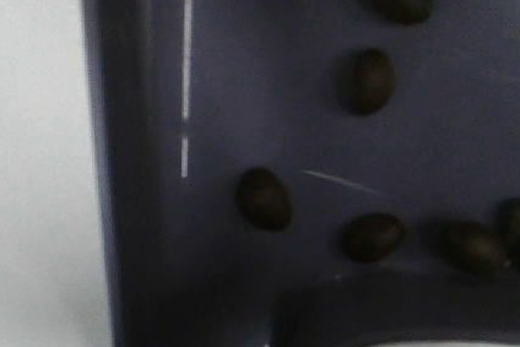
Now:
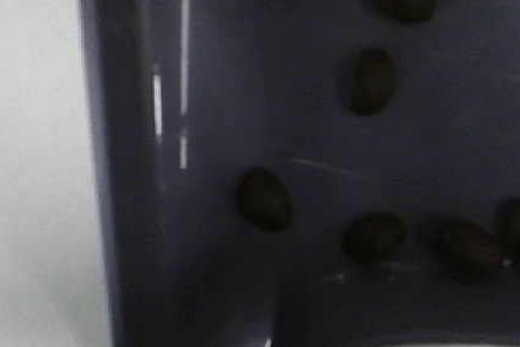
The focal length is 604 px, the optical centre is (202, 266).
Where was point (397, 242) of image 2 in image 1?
moved
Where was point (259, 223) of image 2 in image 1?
moved
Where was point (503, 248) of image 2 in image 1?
moved
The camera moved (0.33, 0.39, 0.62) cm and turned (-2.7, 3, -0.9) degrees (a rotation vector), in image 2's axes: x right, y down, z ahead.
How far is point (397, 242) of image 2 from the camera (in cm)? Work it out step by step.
In image 1: it moved, so can't triangulate
Estimated depth ≈ 10.3 cm
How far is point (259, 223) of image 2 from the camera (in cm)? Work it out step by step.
In image 1: it moved, so can't triangulate
Estimated depth ≈ 10.4 cm
